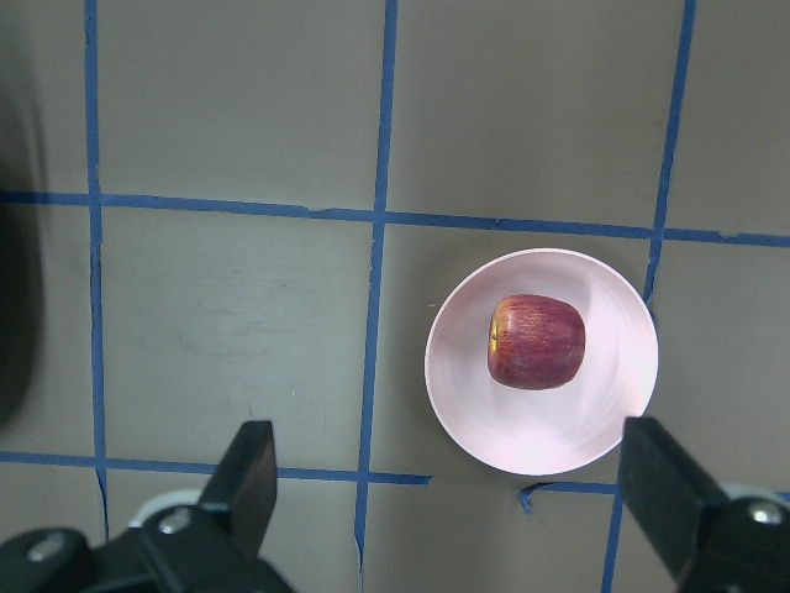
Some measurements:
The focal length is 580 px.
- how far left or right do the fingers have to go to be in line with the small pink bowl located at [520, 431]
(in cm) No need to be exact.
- Close to 8 cm right.
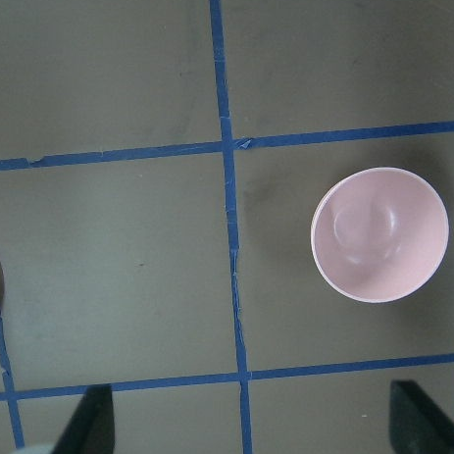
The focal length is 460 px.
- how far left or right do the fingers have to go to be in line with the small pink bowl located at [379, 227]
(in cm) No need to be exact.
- Close to 14 cm right.
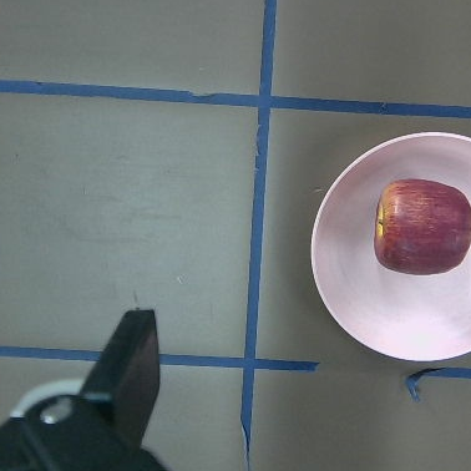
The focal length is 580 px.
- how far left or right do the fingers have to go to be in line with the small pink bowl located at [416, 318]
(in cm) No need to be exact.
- Close to 9 cm right.
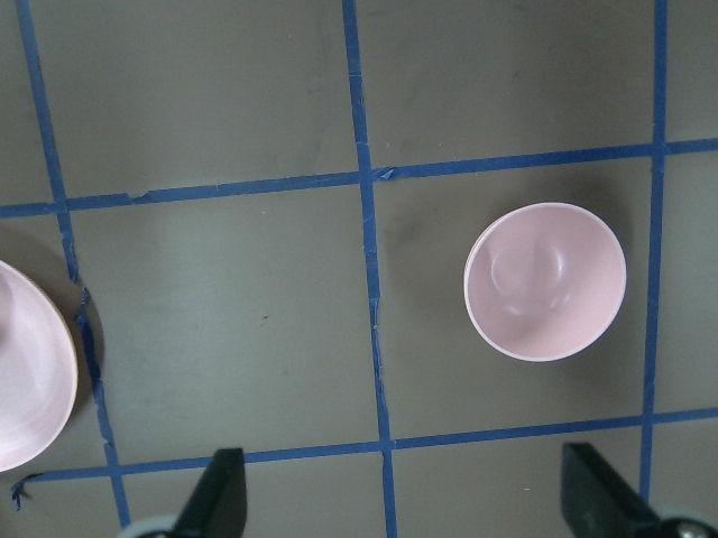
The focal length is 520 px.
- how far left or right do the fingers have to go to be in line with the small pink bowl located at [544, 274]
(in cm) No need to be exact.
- Close to 13 cm right.
